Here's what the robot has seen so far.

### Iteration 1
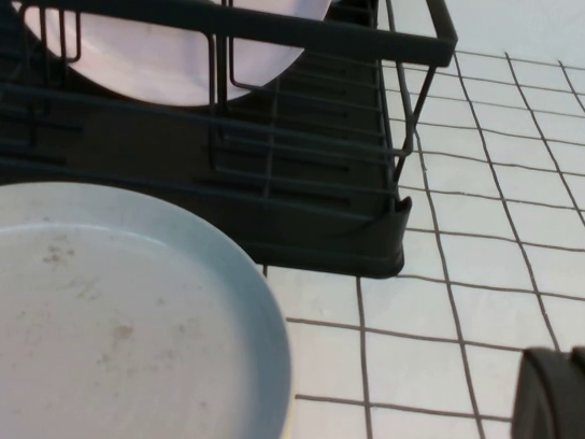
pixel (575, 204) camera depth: 41.3 centimetres.
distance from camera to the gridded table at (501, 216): 39.3 centimetres.
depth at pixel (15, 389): 25.8 centimetres.

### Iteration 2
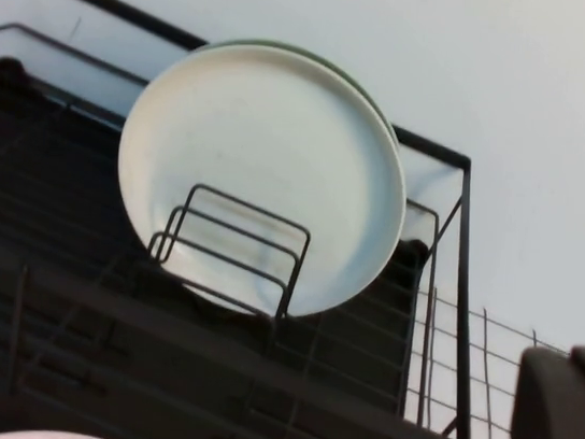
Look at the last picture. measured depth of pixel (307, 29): 48.4 centimetres.
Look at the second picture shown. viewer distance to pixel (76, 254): 45.0 centimetres.
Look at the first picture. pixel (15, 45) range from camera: 41.6 centimetres.
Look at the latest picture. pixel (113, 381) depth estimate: 38.5 centimetres.
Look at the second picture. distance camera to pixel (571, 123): 48.0 centimetres.
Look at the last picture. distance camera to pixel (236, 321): 45.0 centimetres.
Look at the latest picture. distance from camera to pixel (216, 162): 42.0 centimetres.
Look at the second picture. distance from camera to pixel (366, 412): 28.3 centimetres.
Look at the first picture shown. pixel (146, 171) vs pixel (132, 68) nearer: Pixel (146, 171).
